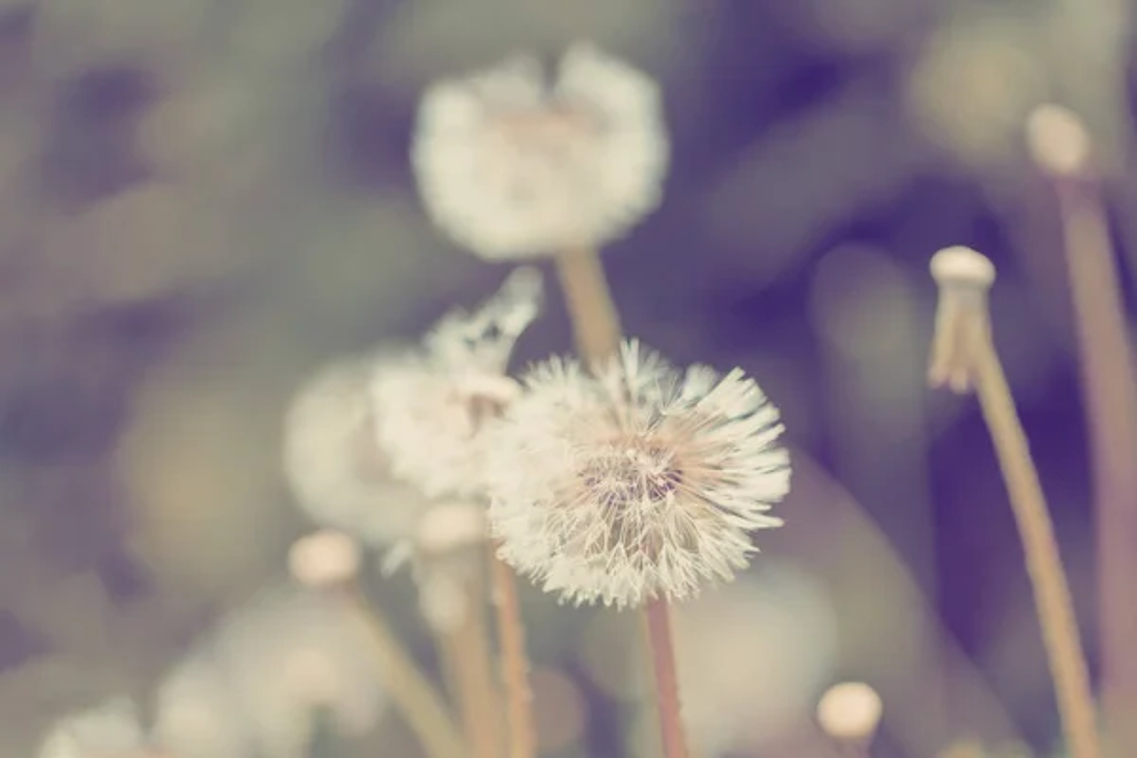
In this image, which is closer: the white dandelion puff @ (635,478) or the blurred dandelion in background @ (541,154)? The white dandelion puff.
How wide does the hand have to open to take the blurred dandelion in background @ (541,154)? ~1.9 inches.
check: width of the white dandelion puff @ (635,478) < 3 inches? Yes.
